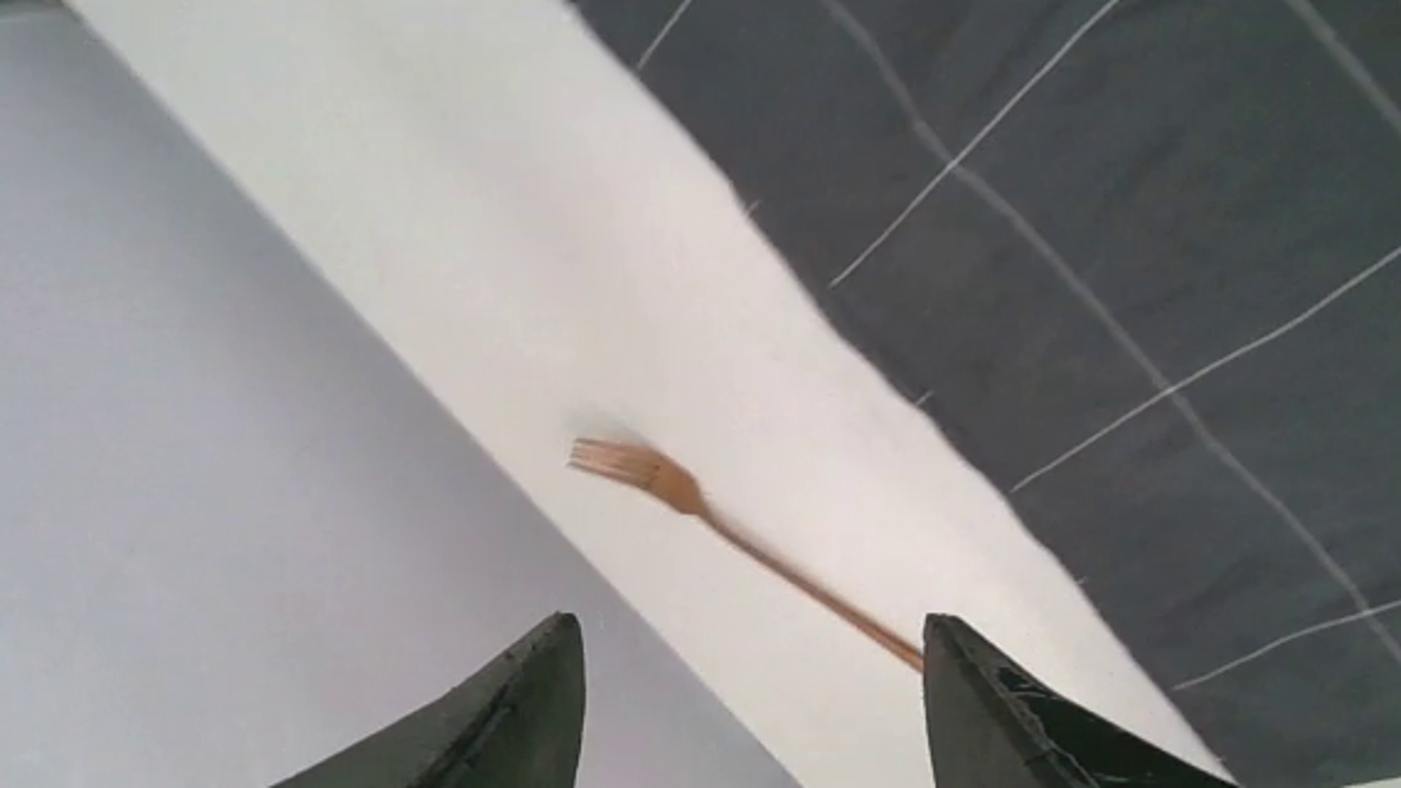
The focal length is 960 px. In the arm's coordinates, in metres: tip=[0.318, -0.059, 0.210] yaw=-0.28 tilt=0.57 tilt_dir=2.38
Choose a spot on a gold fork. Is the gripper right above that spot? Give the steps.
Gold fork: pixel (641, 466)
Going straight down, the gripper lands at: (1070, 253)
Offset right in the picture ≈ -0.171 m
Offset up in the picture ≈ -0.130 m
Picture right, in the arm's axes = (cos(yaw), sin(yaw)) = (cos(-0.28), sin(-0.28)) = (0.961, -0.276)
Picture up, in the arm's axes = (-sin(yaw), cos(yaw)) = (0.276, 0.961)
Move = offset right × picture right + offset up × picture up = -0.171 × (0.961, -0.276) + (-0.130) × (0.276, 0.961) = (-0.200, -0.078) m
New position = tip + move = (0.318, -0.059) + (-0.200, -0.078) = (0.118, -0.137) m
Length of the move = √((-0.200)² + (-0.078)²) = 0.215 m
Lined up (within 0.02 m)? 0.215 ≥ 0.02, so no
